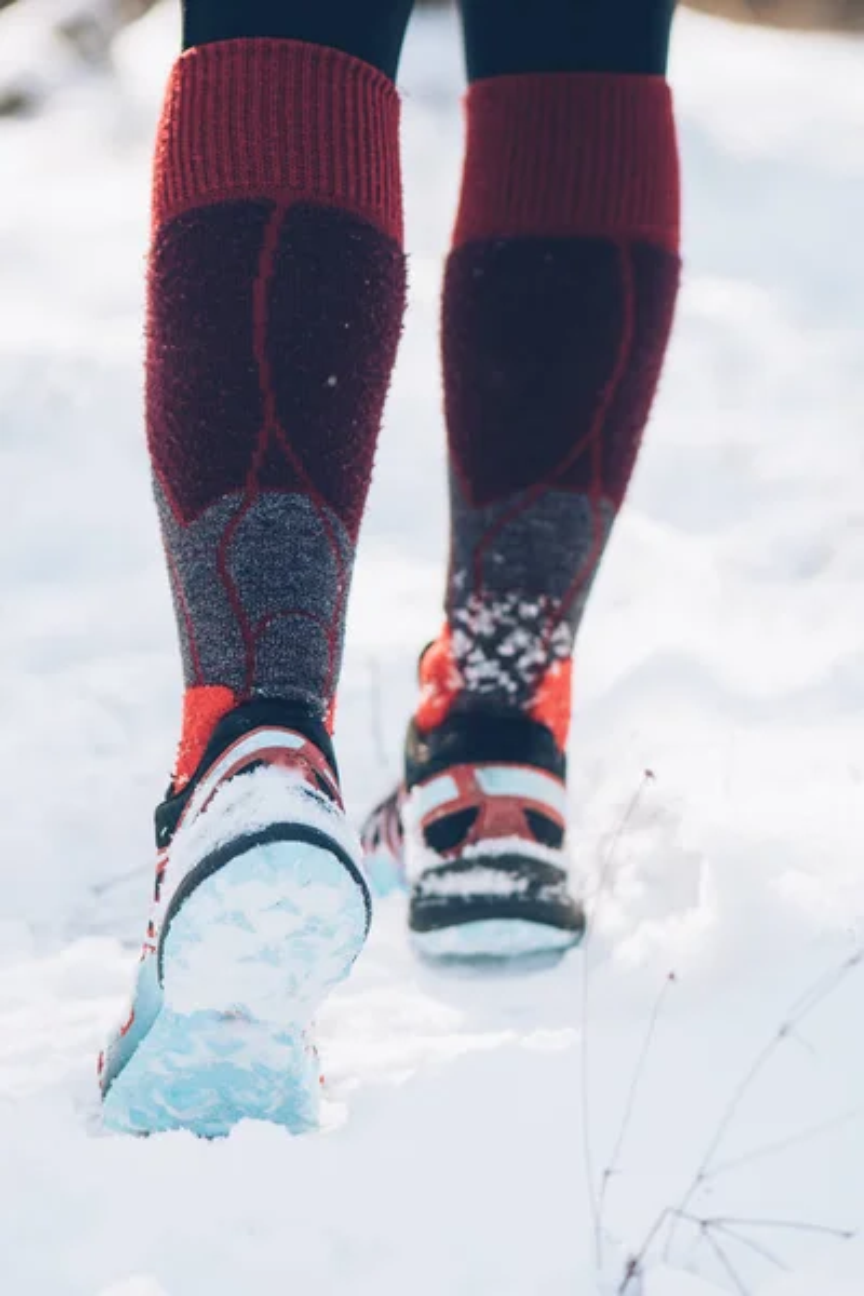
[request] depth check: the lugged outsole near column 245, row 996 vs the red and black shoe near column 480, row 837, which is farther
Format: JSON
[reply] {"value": "red and black shoe"}
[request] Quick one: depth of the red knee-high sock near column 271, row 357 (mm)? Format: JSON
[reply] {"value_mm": 903}
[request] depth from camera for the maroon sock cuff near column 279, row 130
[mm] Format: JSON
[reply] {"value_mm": 912}
